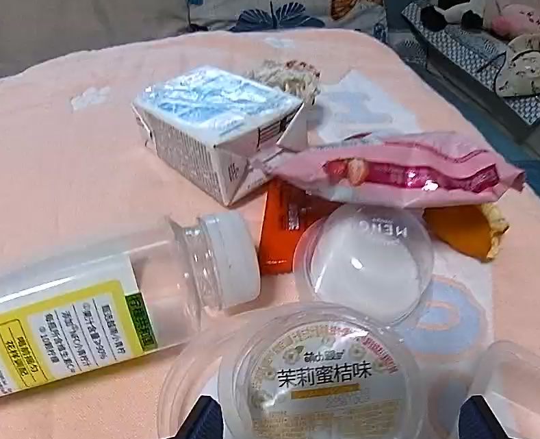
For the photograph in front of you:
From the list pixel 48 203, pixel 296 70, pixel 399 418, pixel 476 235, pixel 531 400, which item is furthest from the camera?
pixel 296 70

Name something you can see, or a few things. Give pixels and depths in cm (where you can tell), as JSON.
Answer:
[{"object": "clear jelly cup", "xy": [326, 400]}, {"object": "clear bottle", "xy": [64, 308]}, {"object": "clear tray", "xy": [516, 432]}, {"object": "pink wrapper", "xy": [394, 167], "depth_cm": 17.4}, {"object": "domed lid", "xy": [363, 256], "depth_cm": 19.5}, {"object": "milk carton", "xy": [216, 130], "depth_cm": 21.9}]

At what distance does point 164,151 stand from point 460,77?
108.9 cm

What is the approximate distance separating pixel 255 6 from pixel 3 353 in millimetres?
1065

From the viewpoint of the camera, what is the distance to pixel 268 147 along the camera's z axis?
236 millimetres

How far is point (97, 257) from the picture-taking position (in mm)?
147

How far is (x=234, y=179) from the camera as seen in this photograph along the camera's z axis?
9.09 inches

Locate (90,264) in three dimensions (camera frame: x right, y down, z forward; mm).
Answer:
(-66, 14, 144)

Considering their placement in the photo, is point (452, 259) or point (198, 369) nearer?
point (198, 369)

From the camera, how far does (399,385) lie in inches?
4.47

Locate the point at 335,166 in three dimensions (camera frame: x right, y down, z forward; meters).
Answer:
(0.026, -0.022, 0.171)

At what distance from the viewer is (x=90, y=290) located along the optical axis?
0.139 metres

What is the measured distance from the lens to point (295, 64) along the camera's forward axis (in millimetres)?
300

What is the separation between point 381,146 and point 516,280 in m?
0.116

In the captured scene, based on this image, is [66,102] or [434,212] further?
[66,102]

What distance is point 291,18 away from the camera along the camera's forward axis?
1.038m

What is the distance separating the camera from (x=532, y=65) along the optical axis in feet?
2.698

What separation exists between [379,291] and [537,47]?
103.1 cm
